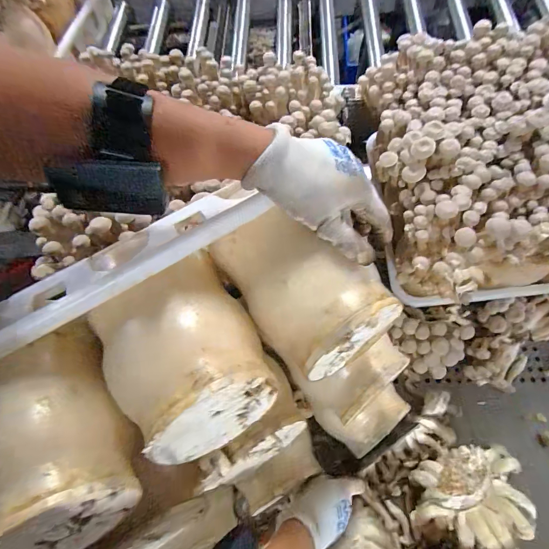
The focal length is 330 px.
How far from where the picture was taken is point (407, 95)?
585mm

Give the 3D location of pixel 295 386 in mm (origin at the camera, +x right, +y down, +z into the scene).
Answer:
(38, 186, 526)

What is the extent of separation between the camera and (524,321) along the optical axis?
0.552 m

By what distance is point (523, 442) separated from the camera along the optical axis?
0.544 meters

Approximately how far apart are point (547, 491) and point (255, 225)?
0.682 meters

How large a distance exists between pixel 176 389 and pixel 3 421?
0.128 m

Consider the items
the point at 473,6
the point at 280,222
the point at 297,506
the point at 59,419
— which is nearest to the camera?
the point at 59,419

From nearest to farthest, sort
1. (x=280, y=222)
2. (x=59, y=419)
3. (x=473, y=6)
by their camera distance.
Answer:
(x=59, y=419), (x=280, y=222), (x=473, y=6)

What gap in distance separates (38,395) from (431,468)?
520 mm

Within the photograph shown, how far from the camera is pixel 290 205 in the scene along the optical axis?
0.899 ft

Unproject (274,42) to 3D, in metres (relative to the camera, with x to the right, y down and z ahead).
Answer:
(0.010, -0.776, 1.147)

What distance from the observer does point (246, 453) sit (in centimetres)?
33.6

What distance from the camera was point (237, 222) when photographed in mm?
299

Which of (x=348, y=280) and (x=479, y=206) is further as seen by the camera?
(x=479, y=206)

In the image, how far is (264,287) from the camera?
11.74 inches

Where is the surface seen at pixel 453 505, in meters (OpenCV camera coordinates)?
(0.254, 0.326, 0.420)

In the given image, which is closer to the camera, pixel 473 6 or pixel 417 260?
pixel 417 260

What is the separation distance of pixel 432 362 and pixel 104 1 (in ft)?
4.748

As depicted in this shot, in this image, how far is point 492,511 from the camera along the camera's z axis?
1.295ft

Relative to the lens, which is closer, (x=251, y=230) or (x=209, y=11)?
(x=251, y=230)

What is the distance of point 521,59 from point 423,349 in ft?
1.693

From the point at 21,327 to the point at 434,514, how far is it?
541 mm

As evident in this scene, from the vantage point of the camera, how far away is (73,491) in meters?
0.231
